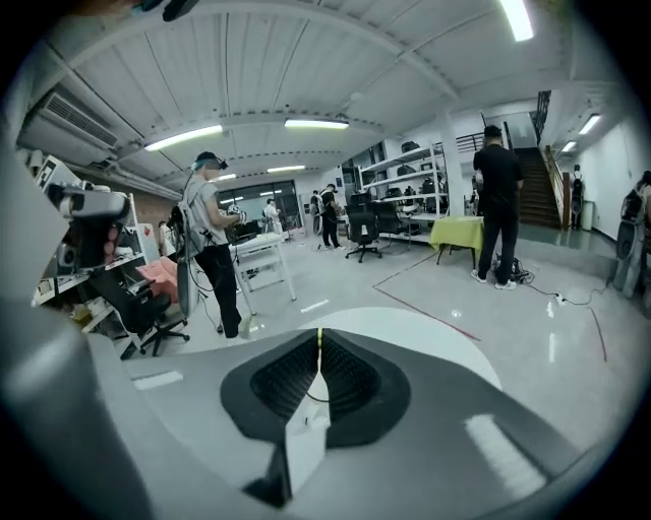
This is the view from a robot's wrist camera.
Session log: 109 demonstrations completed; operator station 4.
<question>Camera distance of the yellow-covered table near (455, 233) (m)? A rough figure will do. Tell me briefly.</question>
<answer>Roughly 1.5 m from the viewpoint.</answer>
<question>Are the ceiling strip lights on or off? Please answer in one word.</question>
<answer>On</answer>
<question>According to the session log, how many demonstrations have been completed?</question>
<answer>109 demonstrations</answer>
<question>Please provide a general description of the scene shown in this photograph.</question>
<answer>The photograph shows a wide, fisheye view of a bright indoor workspace with a glossy pale floor and a white ceiling fitted with strip lights. Several people are standing around the room among tables, office chairs and shelving. Part of a gripper with dark, ridged fingers occupies the foreground.</answer>
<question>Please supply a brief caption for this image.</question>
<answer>Gripper's view of a busy indoor workspace</answer>
